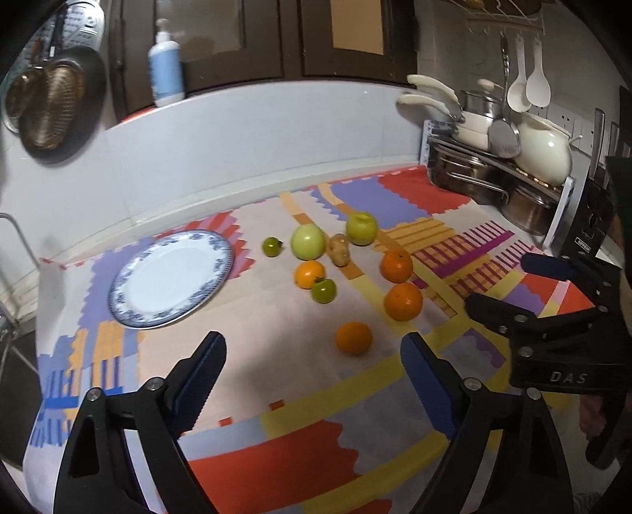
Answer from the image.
If the camera turned toward the plate at pixel (172,277) and badly overshot, from which edge of the view would the plate at pixel (172,277) leave, left or right?
Answer:
Right.
With the gripper at the image centre, which of its sides is less likely to bump the plate at pixel (172,277), left or right?
Answer:
Right.
